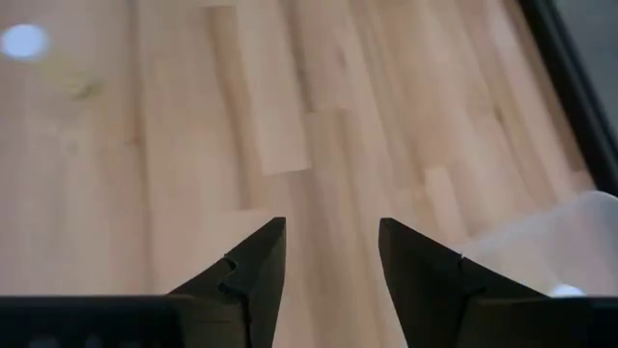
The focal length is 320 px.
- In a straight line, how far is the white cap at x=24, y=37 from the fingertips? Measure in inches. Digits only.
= 13.5
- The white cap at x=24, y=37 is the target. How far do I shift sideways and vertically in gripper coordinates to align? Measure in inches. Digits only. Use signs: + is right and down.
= (-10.4, -2.9)
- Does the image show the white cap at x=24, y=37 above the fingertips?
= yes
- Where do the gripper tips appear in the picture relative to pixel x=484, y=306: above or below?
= above
